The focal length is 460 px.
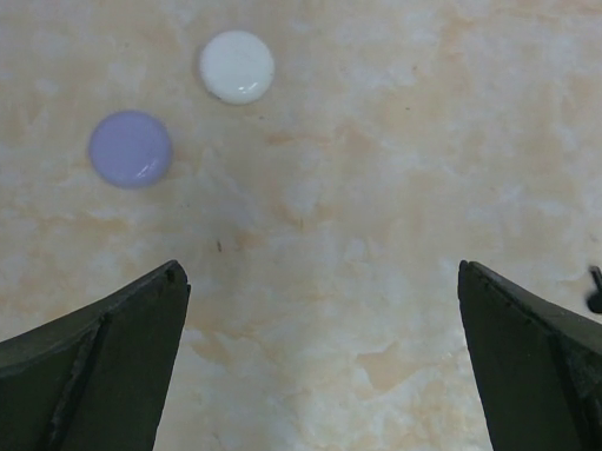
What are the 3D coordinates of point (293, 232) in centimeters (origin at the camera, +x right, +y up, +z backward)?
(-0.5, -0.5, -30.9)

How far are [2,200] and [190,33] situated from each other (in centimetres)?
16.6

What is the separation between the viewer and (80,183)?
306mm

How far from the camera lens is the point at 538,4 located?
0.340 meters

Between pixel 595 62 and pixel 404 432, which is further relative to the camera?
pixel 595 62

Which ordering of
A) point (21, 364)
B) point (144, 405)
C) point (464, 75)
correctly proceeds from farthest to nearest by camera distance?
point (464, 75)
point (144, 405)
point (21, 364)

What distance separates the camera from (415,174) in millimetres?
319

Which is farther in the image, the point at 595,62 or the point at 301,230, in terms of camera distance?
the point at 595,62

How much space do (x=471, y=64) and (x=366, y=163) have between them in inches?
4.38

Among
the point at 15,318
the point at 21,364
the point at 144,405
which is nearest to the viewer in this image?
the point at 21,364

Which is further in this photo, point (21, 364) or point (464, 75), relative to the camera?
point (464, 75)

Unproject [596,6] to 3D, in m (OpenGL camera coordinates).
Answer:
(0.231, 0.171, -0.343)

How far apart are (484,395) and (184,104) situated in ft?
0.871

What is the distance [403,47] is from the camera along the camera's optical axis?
1.081 ft

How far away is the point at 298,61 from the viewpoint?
0.324 m

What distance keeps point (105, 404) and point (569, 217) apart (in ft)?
1.072

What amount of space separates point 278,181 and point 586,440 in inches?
10.01

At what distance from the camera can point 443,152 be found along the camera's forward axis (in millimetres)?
322

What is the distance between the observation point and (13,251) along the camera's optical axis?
29.9 centimetres

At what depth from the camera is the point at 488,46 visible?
13.13 inches

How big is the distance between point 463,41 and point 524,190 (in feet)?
0.389

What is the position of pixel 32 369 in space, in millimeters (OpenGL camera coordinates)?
(-41, -22, -72)

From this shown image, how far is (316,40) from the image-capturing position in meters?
0.327
